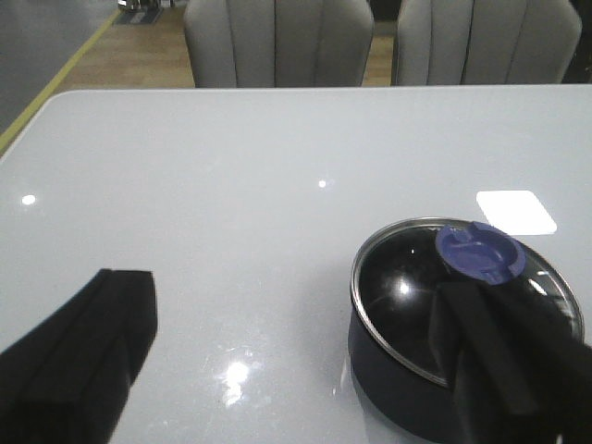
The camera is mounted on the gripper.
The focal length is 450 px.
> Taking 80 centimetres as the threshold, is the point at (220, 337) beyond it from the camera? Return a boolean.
False
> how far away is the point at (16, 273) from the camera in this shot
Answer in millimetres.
Maybe 485 millimetres.
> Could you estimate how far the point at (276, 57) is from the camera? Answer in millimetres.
Maybe 1290 millimetres.
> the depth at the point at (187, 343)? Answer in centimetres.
Roughly 42.3 centimetres from the viewpoint.
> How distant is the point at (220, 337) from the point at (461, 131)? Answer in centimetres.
My estimate is 51.4 centimetres.
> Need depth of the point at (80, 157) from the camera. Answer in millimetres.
It's roughly 652 millimetres from the lens.
